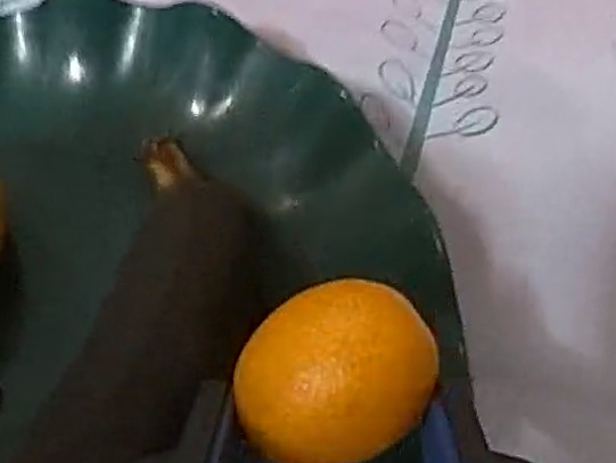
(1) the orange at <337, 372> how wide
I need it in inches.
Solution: Roughly 1.4 in.
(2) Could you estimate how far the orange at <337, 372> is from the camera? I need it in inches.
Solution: Roughly 4.2 in.
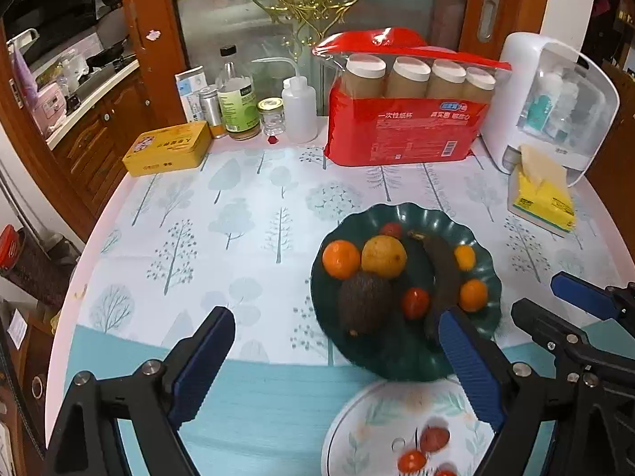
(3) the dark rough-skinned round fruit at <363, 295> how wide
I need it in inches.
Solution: Roughly 2.2 in.
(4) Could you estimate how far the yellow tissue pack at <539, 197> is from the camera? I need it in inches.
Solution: Roughly 14.7 in.
